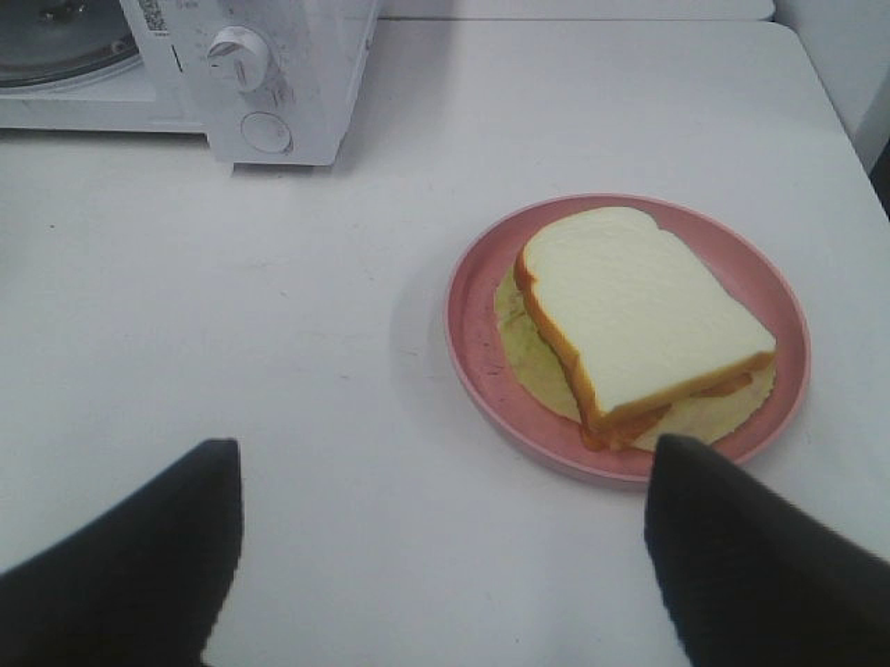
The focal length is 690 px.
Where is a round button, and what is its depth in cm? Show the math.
Position in the image: (264, 131)
Edge pixels: (242, 132), (289, 132)
Size in pixels = 289 - 242 = 47 px
Actual size ~ 3.5 cm
Distance from the camera = focal length * actual size / size in pixels = 690 * 3.5 / 47 = 51.4 cm
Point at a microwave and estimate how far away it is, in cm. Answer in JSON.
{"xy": [257, 75], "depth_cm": 45.0}
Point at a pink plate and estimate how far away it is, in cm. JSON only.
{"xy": [543, 434], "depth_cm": 38.2}
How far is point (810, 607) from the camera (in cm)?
7.4
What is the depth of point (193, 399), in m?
0.416
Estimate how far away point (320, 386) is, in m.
0.419
